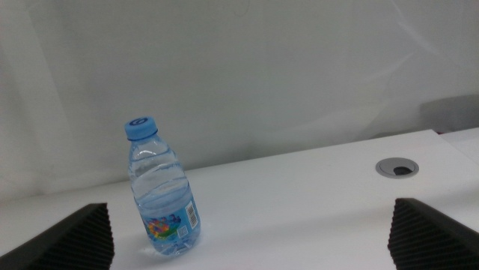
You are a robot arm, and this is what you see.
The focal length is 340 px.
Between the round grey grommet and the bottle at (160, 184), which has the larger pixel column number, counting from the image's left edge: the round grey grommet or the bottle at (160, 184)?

The round grey grommet

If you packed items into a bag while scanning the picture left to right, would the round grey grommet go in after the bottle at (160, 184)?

Yes

